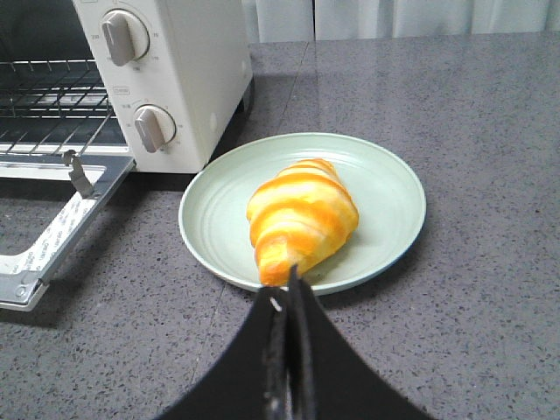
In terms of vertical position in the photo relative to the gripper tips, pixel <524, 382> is further down.
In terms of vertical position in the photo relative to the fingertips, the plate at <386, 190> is further up.
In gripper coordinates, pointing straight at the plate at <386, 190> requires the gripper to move down.
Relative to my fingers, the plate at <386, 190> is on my right.
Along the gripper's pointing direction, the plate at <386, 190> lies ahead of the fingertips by 10.0in.
